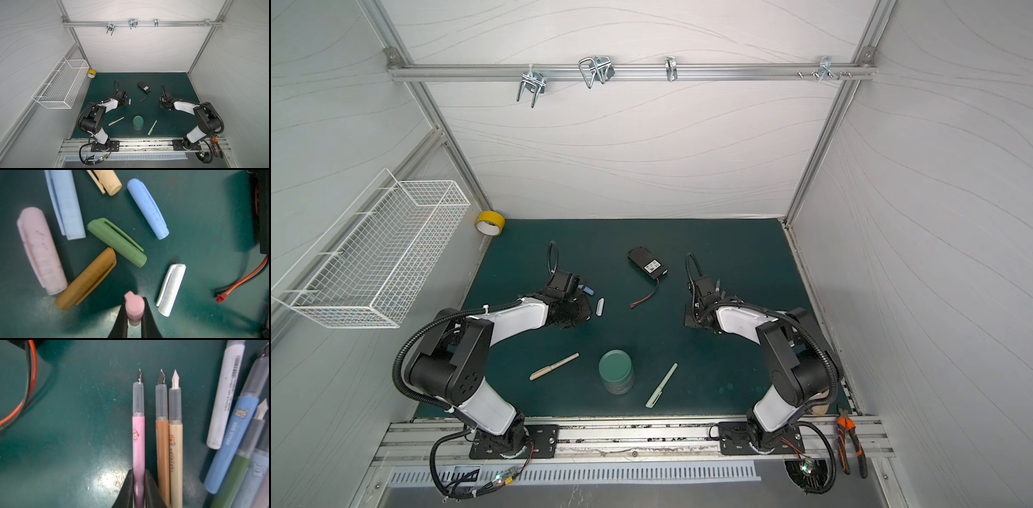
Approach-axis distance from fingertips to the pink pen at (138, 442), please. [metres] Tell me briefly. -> It's 0.005 meters.
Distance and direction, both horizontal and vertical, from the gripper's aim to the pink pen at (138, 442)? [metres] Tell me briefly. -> Just 0.000 meters to the right and 0.034 meters up.
